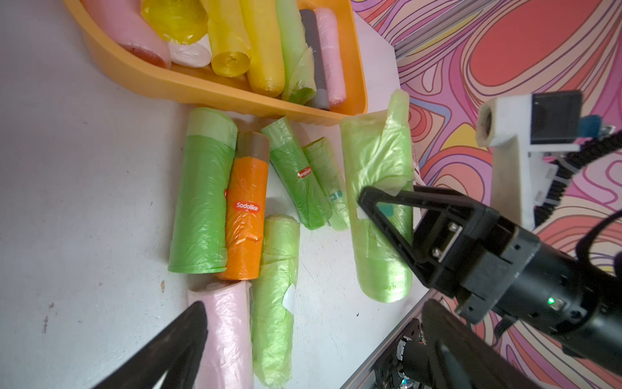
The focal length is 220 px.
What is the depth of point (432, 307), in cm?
8.5
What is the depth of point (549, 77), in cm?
49.9
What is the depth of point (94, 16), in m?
0.159
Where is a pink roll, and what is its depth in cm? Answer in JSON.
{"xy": [225, 369], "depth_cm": 18.7}
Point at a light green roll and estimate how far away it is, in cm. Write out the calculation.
Position in the image: (318, 150)
Endpoints: (314, 141), (346, 229)
Apparent span = √((346 - 314)² + (229 - 141)²) = 94 px
Real span ≈ 13.4 cm
Depth = focal length · real span / apparent span = 220 · 13.4 / 94 = 31.4 cm
